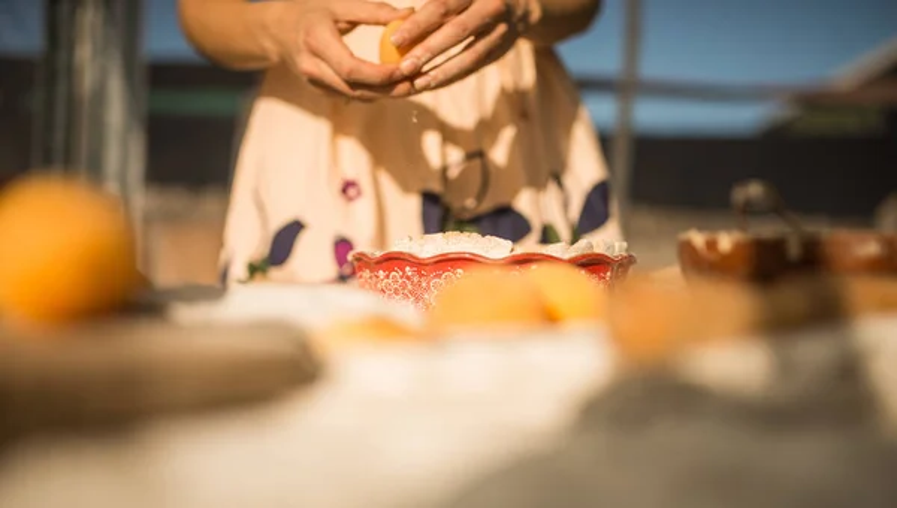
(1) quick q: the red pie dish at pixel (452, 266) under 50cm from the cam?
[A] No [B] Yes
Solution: [A]
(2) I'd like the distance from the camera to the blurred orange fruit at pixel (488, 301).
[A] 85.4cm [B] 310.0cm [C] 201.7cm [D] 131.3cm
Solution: [A]
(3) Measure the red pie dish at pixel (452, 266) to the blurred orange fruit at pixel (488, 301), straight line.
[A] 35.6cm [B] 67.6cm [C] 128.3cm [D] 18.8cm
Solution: [A]
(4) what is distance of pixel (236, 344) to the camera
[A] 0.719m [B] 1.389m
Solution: [A]
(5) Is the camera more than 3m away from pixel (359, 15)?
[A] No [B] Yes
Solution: [A]
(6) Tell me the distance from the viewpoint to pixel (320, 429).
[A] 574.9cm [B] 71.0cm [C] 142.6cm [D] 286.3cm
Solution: [B]
